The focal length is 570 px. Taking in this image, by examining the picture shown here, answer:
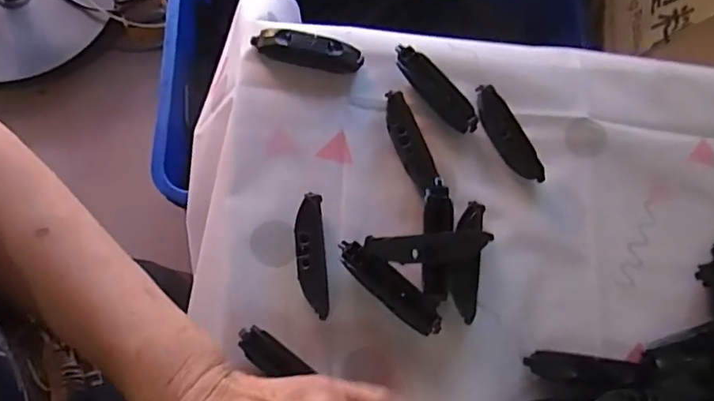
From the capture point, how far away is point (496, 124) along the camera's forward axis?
0.414m

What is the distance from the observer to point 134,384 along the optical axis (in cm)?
29.3

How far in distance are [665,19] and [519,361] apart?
22.14 inches

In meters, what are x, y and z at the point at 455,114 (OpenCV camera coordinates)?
(0.073, -0.063, 0.418)

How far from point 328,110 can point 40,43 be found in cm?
79.9

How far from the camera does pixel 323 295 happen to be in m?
0.362

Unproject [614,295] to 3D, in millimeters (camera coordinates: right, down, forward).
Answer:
(181, 67, 401)

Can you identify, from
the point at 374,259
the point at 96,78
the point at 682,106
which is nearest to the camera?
the point at 374,259

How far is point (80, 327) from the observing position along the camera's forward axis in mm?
300

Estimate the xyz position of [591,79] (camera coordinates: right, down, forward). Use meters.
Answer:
(0.183, -0.095, 0.446)

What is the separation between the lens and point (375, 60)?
1.411 ft

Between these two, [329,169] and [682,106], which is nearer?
[329,169]

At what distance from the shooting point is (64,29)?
3.229 feet

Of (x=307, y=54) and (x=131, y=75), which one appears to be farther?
(x=131, y=75)

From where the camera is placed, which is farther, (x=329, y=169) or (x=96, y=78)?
(x=96, y=78)

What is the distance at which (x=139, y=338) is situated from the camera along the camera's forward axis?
0.977 feet

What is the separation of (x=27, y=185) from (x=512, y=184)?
1.023 feet

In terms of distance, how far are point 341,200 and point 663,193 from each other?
0.241 metres

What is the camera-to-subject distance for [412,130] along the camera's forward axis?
40.0cm

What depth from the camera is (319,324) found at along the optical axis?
0.372 m

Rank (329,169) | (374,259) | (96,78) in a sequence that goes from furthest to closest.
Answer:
(96,78) → (329,169) → (374,259)

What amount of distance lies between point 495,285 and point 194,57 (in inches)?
23.75

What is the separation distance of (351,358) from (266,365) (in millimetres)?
59
